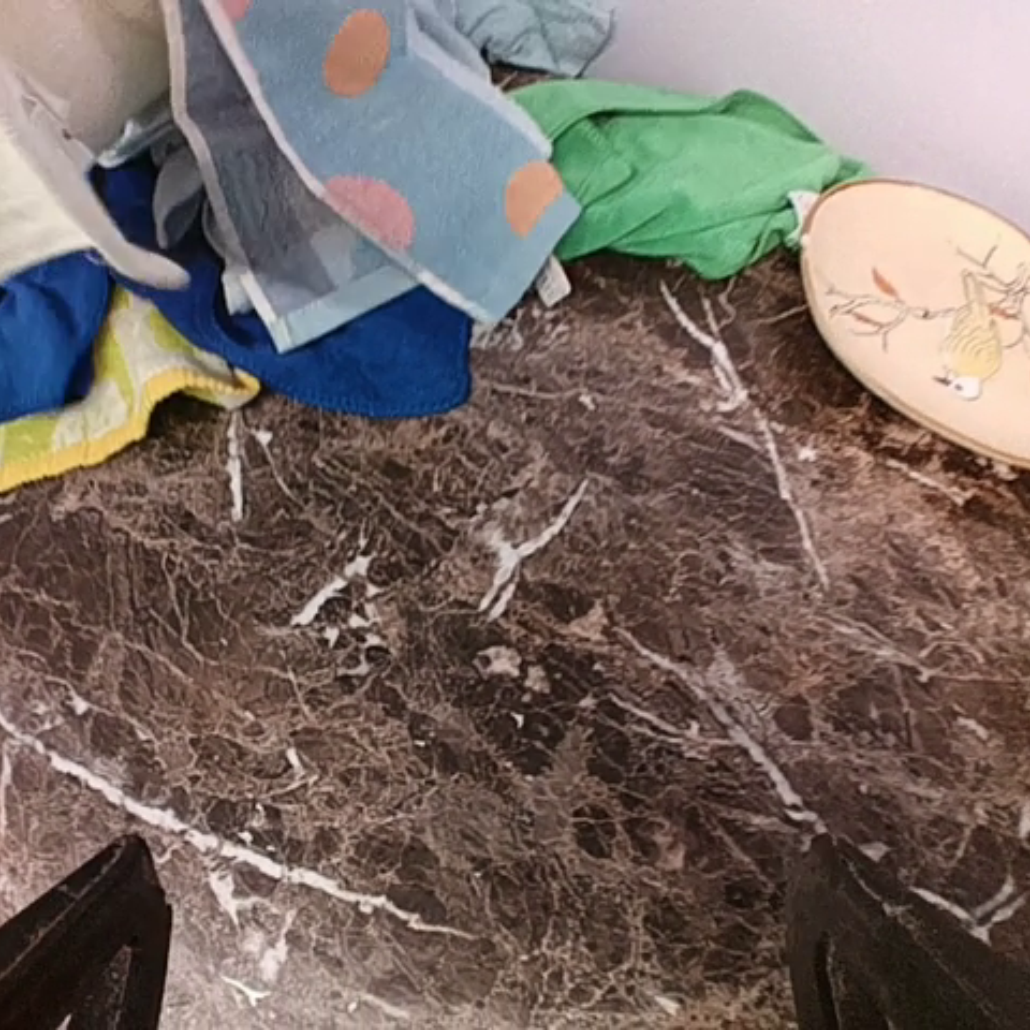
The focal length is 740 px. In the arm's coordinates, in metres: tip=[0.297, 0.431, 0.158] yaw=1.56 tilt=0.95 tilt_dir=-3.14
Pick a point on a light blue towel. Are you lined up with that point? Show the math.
Light blue towel: at (395, 134)
Spot straight below the gripper: (490, 890)
Gap right in the picture ≈ -0.039 m
Gap up in the picture ≈ 0.317 m
Picture right, in the arm's axes = (cos(yaw), sin(yaw)) = (cos(1.56), sin(1.56)) = (0.011, 1.000)
Picture up, in the arm's axes = (-sin(yaw), cos(yaw)) = (-1.000, 0.011)
Move = gap right × picture right + gap up × picture up = -0.039 × (0.011, 1.000) + 0.317 × (-1.000, 0.011) = (-0.317, -0.036) m
Goal = tip + move = (0.297, 0.431) + (-0.317, -0.036) = (-0.020, 0.395) m
Length of the move = √((-0.317)² + (-0.036)²) = 0.319 m
Lined up (within 0.02 m)? 0.319 ≥ 0.02, so no
